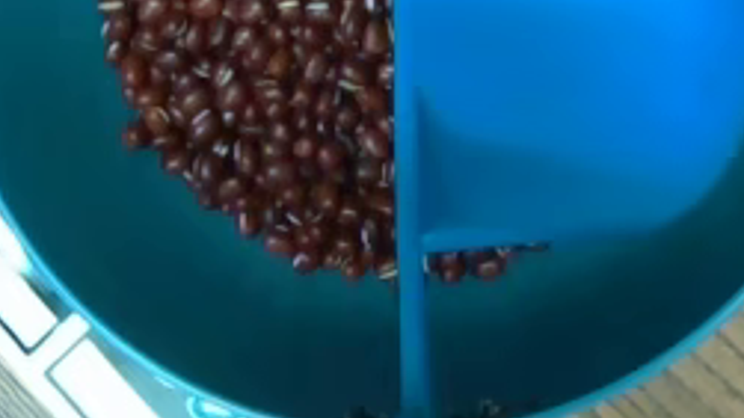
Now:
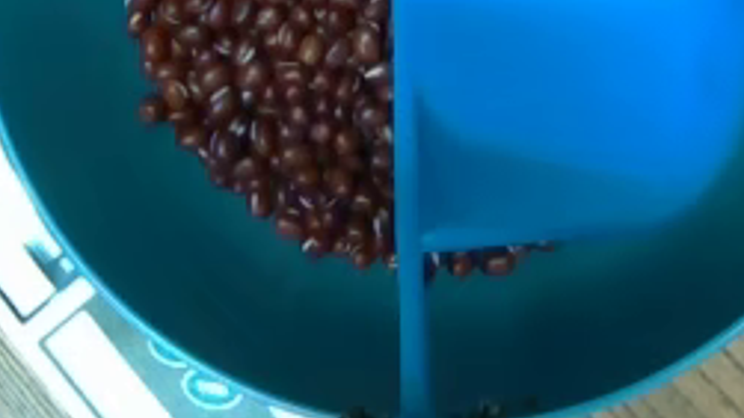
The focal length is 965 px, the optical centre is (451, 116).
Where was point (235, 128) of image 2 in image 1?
[218, 150]
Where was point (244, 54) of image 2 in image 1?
[223, 76]
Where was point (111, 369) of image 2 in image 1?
[116, 395]
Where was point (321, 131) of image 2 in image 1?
[304, 147]
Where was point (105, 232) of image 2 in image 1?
[91, 259]
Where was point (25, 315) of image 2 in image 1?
[29, 347]
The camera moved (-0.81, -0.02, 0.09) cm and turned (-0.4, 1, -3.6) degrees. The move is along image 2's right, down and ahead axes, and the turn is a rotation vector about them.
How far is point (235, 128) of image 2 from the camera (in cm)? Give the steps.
Match in image 1: (218, 150)
Lens distortion: small
Without the rotation = (218, 150) rotated by (0.4, -1, 3.6) degrees = (199, 128)
Shift in x = 199 − 235 = -36 px
Pixels from centre = 199 − 451 = -252 px
Depth = (focal length × move right − pixels from centre × move ahead) / shift = (965 × (-0.81) − (-252) × 0.09) / (-36) = (-781.65 − (-22.68)) / (-36) = -758.97 / (-36) = 21.1 cm
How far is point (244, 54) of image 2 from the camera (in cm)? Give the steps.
Match in image 1: (223, 76)
Lens distortion: small
Without the rotation = (223, 76) rotated by (0.4, -1, 3.6) degrees = (208, 54)
Shift in x = 208 − 244 = -36 px
Pixels from centre = 208 − 451 = -243 px
Depth = (focal length × move right − pixels from centre × move ahead) / shift = (965 × (-0.81) − (-243) × 0.09) / (-36) = (-781.65 − (-21.87)) / (-36) = -759.78 / (-36) = 21.1 cm
